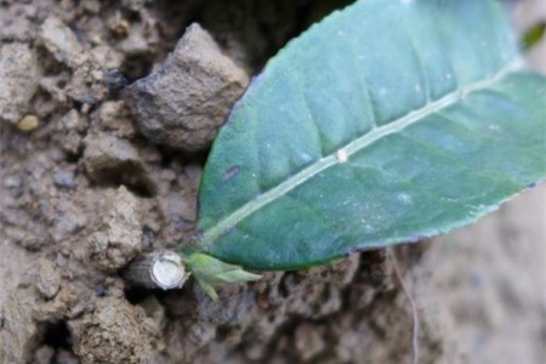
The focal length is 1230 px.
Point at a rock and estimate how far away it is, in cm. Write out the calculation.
Position in the image: (187, 94)
Opposite edges: (152, 141), (220, 50)
Size in pixels = √((220 − 152)² + (141 − 50)²) = 114 px
Physical size ≈ 1.6 cm
Distance from the camera = focal length × physical size ÷ size in pixels = 1230 × 1.6 ÷ 114 = 17.3 cm
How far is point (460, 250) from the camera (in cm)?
23.5
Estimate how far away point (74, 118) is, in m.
0.18
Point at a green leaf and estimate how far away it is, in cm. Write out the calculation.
Position in the image: (215, 272)
Opposite edges: (185, 263), (257, 279)
Size in pixels = √((257 − 185)² + (279 − 263)²) = 74 px
Physical size ≈ 1.0 cm
Distance from the camera = focal length × physical size ÷ size in pixels = 1230 × 1.0 ÷ 74 = 16.6 cm
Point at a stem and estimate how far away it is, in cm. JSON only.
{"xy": [157, 271], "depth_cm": 16.4}
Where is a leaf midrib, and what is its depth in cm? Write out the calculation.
Position in the image: (348, 153)
Opposite edges: (198, 243), (518, 58)
Size in pixels = √((518 − 198)² + (243 − 58)²) = 370 px
Physical size ≈ 5.2 cm
Distance from the camera = focal length × physical size ÷ size in pixels = 1230 × 5.2 ÷ 370 = 17.3 cm
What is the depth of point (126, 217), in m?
0.17
